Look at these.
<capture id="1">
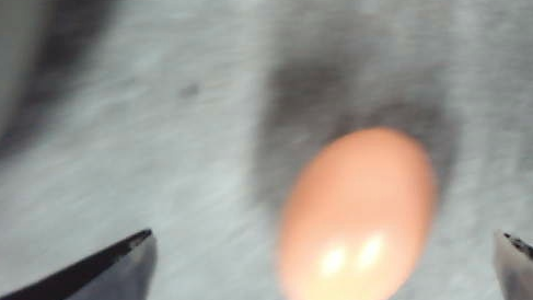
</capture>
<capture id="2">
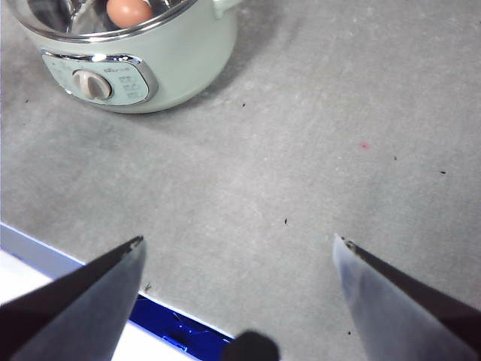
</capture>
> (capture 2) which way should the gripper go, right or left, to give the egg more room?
right
